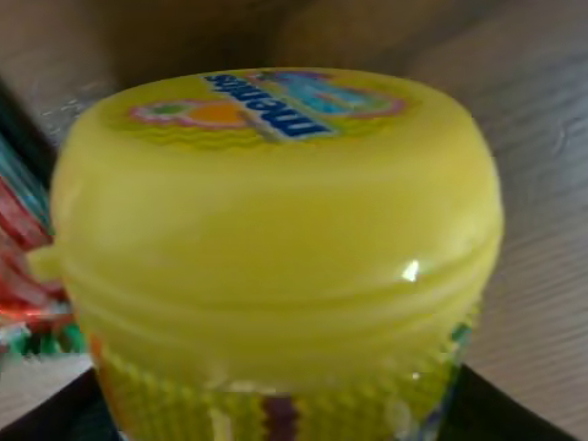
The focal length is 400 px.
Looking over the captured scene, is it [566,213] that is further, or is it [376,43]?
[566,213]

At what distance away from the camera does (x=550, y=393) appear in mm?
140

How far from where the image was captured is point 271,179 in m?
0.049

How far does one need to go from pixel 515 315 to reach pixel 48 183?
0.126m

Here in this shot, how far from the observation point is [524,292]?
0.374 ft

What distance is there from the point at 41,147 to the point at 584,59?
112 mm

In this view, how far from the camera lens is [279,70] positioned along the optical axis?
7.4 cm

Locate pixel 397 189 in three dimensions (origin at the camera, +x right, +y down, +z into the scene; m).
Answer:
(0.013, -0.004, 0.052)

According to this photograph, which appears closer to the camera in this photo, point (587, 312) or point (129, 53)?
point (129, 53)

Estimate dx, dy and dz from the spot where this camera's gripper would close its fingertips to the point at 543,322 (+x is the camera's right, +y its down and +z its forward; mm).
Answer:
(79, -4, 26)

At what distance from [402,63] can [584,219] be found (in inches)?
2.60

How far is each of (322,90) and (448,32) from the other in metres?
0.030

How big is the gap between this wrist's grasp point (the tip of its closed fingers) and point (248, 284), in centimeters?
5.4

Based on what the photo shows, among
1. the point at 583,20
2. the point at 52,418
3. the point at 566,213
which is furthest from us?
the point at 566,213

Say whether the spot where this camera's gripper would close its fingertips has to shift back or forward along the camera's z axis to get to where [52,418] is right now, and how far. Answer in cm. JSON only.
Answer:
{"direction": "back", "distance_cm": 3.8}

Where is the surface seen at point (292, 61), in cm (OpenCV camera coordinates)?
(0.0, -3.0, 7.6)

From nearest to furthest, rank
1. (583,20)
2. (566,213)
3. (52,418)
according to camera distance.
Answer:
(52,418) < (583,20) < (566,213)

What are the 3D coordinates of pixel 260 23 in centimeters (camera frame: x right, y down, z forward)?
(-0.6, -3.6, 7.2)

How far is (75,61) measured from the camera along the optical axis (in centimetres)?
7.0

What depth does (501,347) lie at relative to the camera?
0.125 metres

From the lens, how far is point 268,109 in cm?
6.0

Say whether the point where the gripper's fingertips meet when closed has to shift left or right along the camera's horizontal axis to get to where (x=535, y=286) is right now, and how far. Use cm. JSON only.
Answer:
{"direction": "right", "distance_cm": 7.3}

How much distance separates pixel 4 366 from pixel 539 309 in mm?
152

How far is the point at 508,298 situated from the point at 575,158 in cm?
4.1

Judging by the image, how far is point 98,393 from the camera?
0.064 meters

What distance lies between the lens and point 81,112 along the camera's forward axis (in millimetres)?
75

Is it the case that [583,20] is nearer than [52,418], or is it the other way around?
[52,418]
